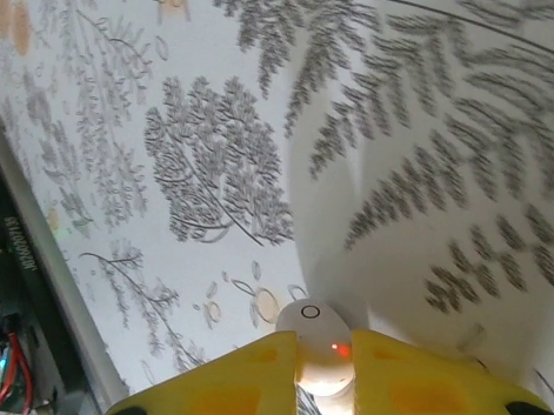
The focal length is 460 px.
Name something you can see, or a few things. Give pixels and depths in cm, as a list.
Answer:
- loose earbud [318, 336]: 9.4 cm

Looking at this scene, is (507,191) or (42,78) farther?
(42,78)

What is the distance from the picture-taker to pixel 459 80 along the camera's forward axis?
0.253 feet

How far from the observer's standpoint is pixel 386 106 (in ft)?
0.29

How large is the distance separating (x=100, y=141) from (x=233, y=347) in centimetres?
10.5

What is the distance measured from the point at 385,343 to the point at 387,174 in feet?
0.11

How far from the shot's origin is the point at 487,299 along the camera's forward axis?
0.08m

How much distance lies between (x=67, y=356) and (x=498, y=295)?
0.23 m

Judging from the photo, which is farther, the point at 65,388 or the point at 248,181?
the point at 65,388

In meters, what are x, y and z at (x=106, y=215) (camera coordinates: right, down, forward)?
(-0.070, 0.003, 0.196)

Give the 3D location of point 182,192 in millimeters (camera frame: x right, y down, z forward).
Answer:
(-30, -5, 150)

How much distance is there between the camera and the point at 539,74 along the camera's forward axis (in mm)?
67

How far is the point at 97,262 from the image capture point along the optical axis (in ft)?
0.69

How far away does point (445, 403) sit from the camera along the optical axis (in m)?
0.07

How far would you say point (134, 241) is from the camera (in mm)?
179

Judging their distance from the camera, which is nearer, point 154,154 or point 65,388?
point 154,154

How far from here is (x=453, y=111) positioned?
0.08 meters

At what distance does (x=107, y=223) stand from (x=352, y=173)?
5.17 inches
